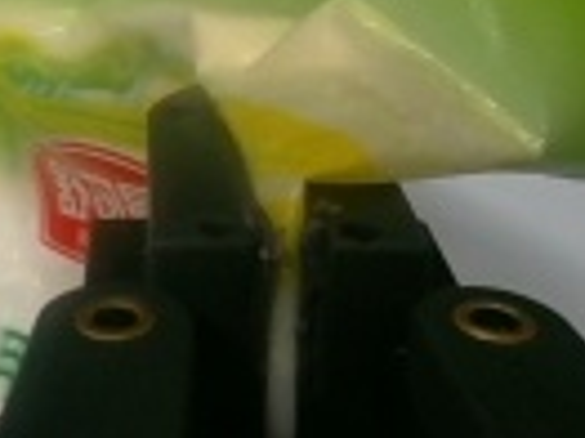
The estimated depth of the point at (381, 189) from the camera is 3.7 in.
The bag at (279, 15) sits 5.1 in from the camera.
Looking at the point at (471, 189) and the point at (207, 337), the camera sits closer to the point at (207, 337).
Out of the point at (413, 2) and the point at (381, 265), closest to the camera is the point at (381, 265).
Relative to the camera, the point at (198, 203) sits at a depth of 3.4 in.
The 3D distance between the bag at (279, 15) and the point at (198, 203) comes to 2.0 in.
The camera is separated from the point at (314, 87) by 4.9 in.
The point at (471, 189) lies at a distance from the point at (413, 2) of about 6.7 in.
